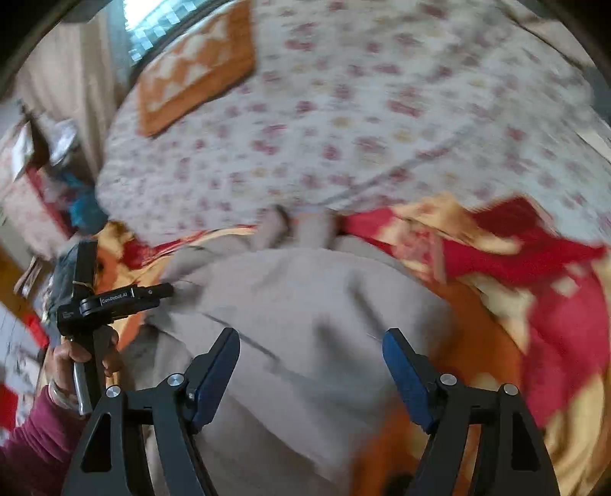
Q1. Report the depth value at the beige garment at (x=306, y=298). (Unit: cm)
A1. 22.1 centimeters

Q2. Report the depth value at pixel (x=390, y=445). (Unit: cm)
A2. 14.4 centimeters

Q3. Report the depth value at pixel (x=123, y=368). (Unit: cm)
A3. 23.7 centimeters

